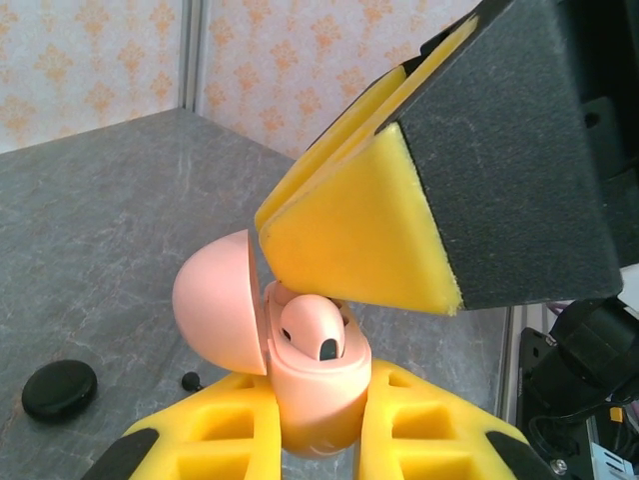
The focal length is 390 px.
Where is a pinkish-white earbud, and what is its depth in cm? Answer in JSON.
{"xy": [312, 324], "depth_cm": 7.3}
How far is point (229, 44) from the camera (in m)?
0.761
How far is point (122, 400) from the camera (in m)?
0.320
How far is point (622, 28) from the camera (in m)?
0.069
